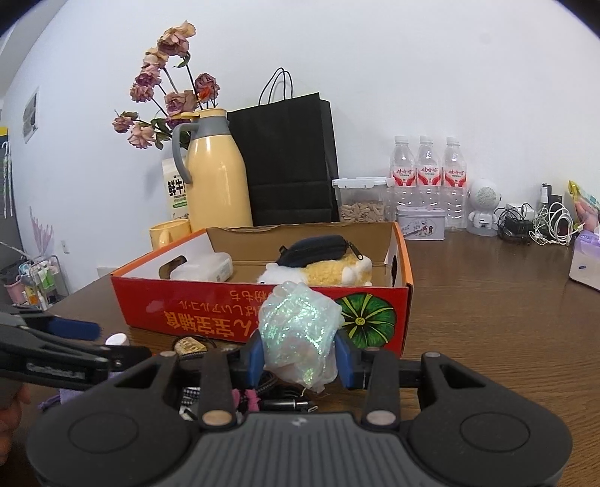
From the camera, how far is the spot at pixel (74, 175)? No need to be exact. Reply in plain English.
I'd estimate 1024 mm.

Distance from the spot at pixel (309, 324) to the spot at pixel (74, 175)? No need to be exact. Reply in plain English.
Close to 1558 mm.

Checking: how far is the spot at pixel (465, 327) from my camera right now? No need to be exact. Reply in plain English.
Looks like 249 mm.

Where along the depth axis is the spot at pixel (235, 65), counting from the camera? No need to be exact. Reply in plain English.
Roughly 638 mm.

